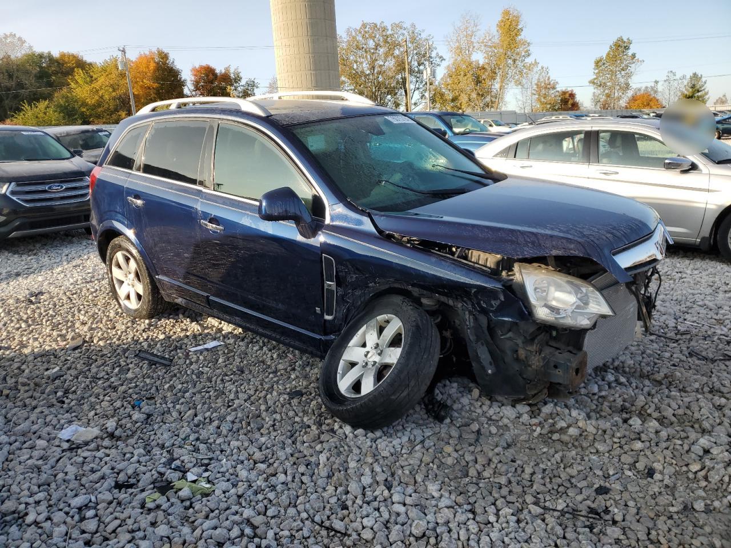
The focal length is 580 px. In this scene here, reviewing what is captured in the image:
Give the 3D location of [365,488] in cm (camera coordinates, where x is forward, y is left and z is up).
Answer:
(296, 0, -110)

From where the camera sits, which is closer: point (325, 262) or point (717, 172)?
point (325, 262)

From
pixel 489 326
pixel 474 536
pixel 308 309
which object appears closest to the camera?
pixel 474 536

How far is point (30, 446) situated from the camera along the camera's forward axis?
346 cm

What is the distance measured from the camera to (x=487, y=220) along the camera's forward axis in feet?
10.4

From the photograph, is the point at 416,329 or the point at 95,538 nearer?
the point at 95,538

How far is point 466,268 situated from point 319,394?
1344mm

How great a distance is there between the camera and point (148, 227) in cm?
476

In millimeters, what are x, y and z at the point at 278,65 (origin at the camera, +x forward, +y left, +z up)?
(13602, 2040, 4921)

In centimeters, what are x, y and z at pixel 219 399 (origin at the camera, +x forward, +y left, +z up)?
(394, 100, -86)

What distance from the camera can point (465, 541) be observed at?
2545 millimetres

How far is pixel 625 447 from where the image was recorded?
311cm

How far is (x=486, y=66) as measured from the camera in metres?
51.1

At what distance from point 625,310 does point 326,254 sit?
5.90 ft

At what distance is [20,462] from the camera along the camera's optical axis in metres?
3.28

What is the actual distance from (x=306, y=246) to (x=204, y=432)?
1305 millimetres

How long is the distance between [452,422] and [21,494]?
235cm

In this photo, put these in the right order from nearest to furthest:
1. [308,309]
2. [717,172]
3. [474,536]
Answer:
[474,536]
[308,309]
[717,172]

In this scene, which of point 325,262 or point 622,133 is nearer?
point 325,262

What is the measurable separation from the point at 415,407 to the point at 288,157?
5.90 feet

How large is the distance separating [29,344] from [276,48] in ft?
33.9

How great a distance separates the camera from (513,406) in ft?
11.6

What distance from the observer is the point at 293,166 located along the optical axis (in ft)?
12.3
